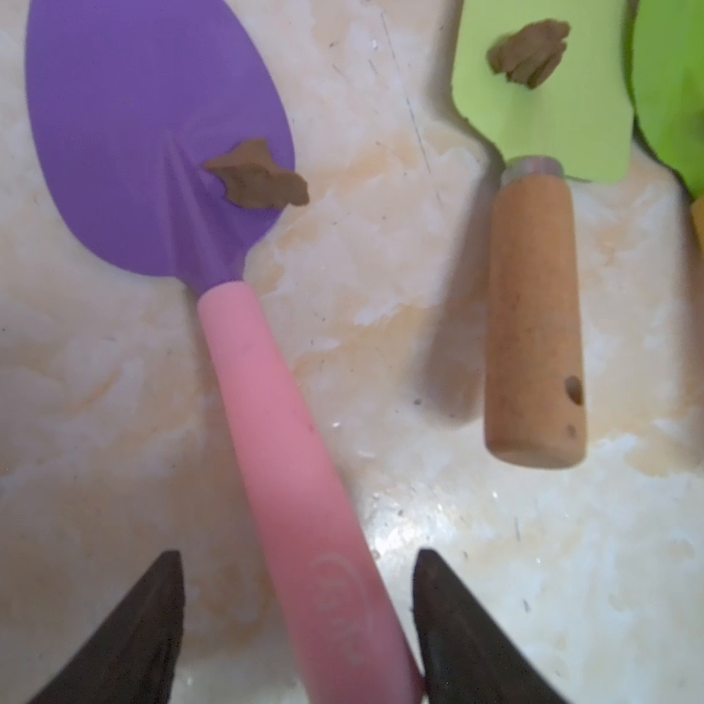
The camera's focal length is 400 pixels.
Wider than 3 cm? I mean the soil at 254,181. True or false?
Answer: False.
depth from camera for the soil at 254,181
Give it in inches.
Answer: 4.6 in.
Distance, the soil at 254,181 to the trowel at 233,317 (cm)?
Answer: 4.0 cm.
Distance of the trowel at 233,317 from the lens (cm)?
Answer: 10.7 cm.
